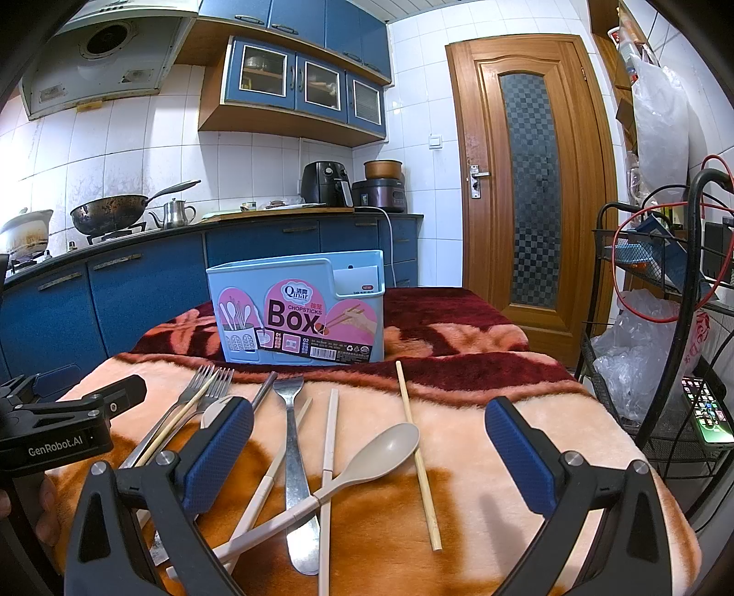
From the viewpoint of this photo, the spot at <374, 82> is 52.7 inches away.
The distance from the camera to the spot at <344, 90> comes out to 46.9 inches.
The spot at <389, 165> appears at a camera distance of 56.0 inches.
